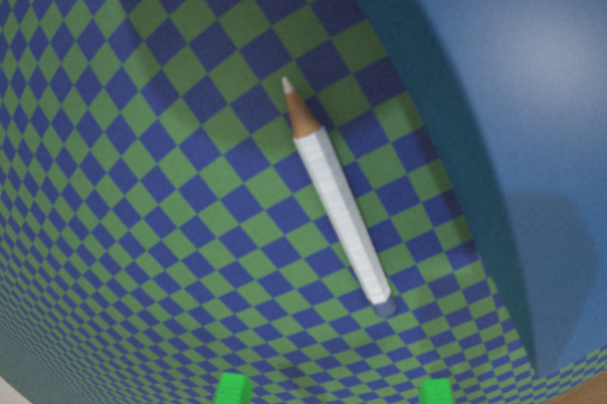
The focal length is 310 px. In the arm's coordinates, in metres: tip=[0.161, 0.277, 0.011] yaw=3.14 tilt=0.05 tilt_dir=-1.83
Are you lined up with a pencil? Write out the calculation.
Pencil: pixel (338, 202)
Where the gripper would land: (336, 332)
Gap right in the image ≈ 0.003 m
Gap up in the image ≈ 0.074 m
Image right, in the arm's axes = (cos(yaw), sin(yaw)) = (cos(3.14), sin(3.14)) = (-1.000, 0.002)
Image up, in the arm's axes = (-sin(yaw), cos(yaw)) = (-0.002, -1.000)
Move = gap right × image right + gap up × image up = 0.003 × (-1.000, 0.002) + 0.074 × (-0.002, -1.000) = (-0.003, -0.074) m
New position = tip + move = (0.161, 0.277) + (-0.003, -0.074) = (0.158, 0.203) m
Distance to move = √((-0.003)² + (-0.074)²) = 0.074 m
Lined up (within 0.02 m)? 0.074 ≥ 0.02, so no
